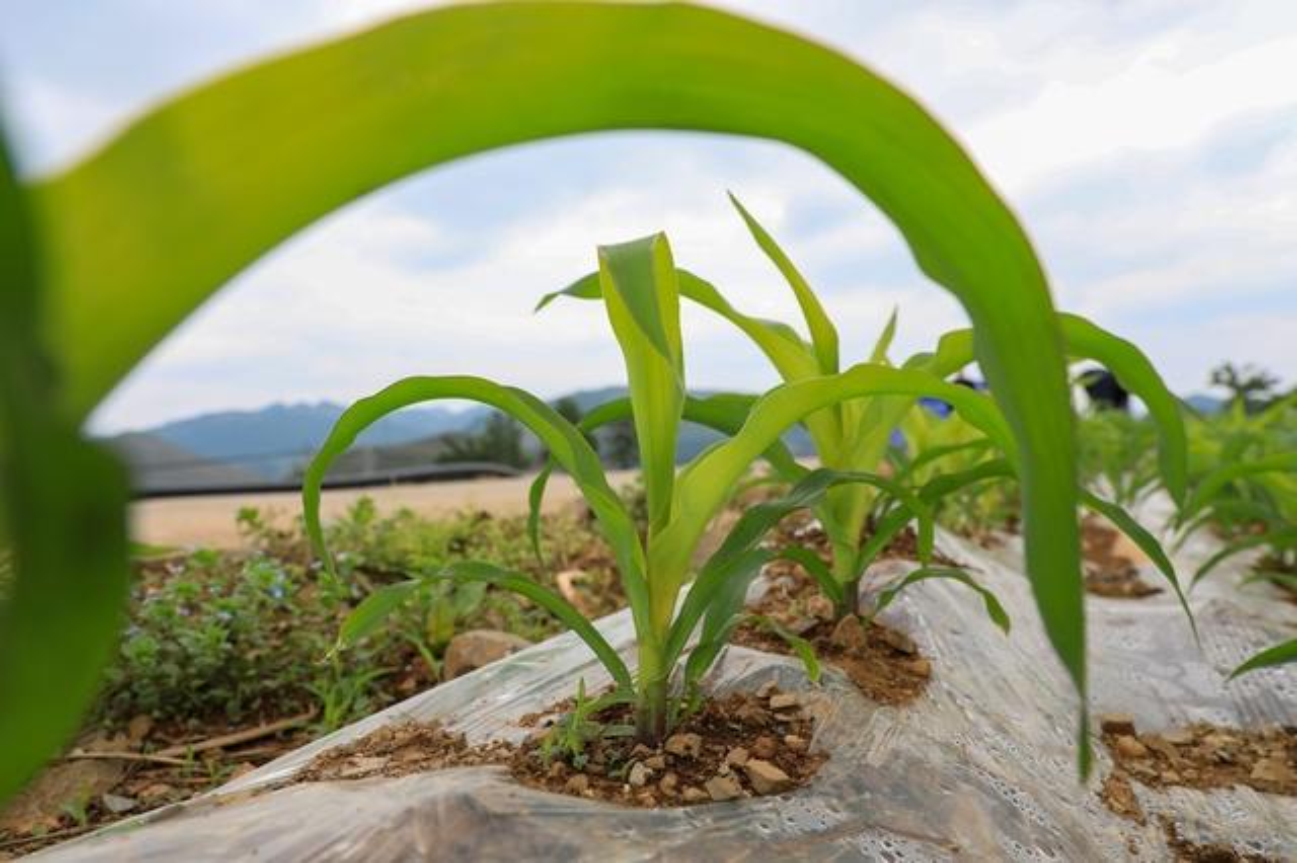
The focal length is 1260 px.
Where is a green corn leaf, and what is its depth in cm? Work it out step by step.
Position in the image: (771, 426)
Endpoints: (649, 552), (933, 377)
Size in pixels = √((933 − 649)² + (552 − 377)²) = 334 px
Actual size ≈ 15.7 cm
Depth = focal length × actual size ÷ size in pixels = 1260 × 15.7 ÷ 334 = 59.2 cm
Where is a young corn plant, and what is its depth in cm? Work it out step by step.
Position in the image: (667, 491)
Endpoints: (333, 570), (983, 400)
Size in pixels = √((983 − 333)² + (570 − 400)²) = 672 px
Actual size ≈ 32.9 cm
Depth = focal length × actual size ÷ size in pixels = 1260 × 32.9 ÷ 672 = 61.7 cm
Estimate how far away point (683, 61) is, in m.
0.358
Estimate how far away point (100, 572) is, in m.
0.302
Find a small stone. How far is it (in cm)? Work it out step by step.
Position in the image: (479, 651)
Endpoints: (442, 663), (525, 639)
Size in pixels = √((525 − 442)² + (663 − 639)²) = 86 px
Actual size ≈ 7.3 cm
Depth = focal length × actual size ÷ size in pixels = 1260 × 7.3 ÷ 86 = 107.0 cm
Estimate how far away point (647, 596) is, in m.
0.619
